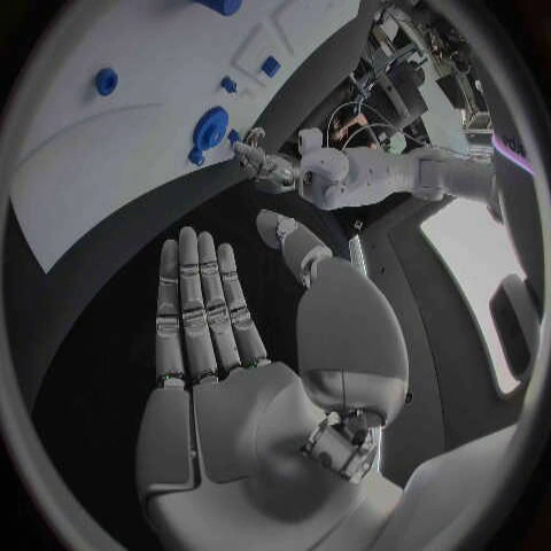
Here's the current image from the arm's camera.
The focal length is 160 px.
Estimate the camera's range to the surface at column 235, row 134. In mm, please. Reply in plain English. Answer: 242 mm, roughly.
